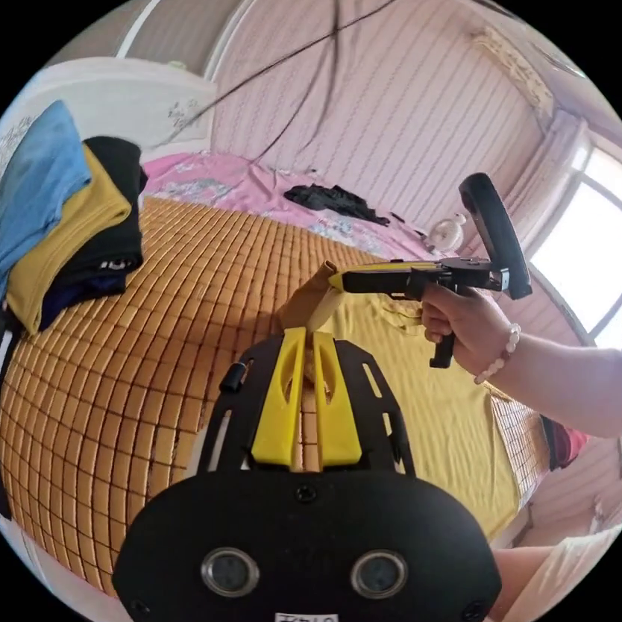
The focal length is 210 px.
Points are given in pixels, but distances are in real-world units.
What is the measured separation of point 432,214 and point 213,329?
2.518m

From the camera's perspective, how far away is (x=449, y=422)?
376mm

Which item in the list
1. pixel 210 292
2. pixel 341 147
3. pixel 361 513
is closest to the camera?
pixel 361 513

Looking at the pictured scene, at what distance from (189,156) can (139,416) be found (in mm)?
1706

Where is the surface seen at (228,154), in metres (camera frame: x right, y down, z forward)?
(-0.738, -1.430, 1.531)

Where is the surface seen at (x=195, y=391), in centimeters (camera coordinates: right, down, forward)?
(-16.6, 11.1, 25.9)

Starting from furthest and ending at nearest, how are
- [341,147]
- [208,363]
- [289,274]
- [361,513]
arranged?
[341,147], [289,274], [208,363], [361,513]

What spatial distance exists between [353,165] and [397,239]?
3.427ft

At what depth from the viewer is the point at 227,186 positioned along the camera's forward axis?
903mm

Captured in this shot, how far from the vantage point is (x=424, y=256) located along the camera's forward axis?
4.023ft

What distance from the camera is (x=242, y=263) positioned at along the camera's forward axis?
0.500 metres

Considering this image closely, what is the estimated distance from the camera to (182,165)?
987 mm

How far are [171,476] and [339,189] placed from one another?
1586 mm

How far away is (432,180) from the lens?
1743 mm

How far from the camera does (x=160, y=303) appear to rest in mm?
340

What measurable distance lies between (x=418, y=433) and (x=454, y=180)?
99.73 inches

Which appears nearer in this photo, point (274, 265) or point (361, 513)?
point (361, 513)

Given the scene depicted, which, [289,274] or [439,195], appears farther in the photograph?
[439,195]

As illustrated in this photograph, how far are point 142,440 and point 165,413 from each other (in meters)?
0.051

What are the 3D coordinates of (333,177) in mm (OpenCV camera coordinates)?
(205, -1282, 1806)

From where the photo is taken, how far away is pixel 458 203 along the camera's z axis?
1.875m

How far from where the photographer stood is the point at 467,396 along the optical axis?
46.1 cm

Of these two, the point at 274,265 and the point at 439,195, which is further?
the point at 439,195
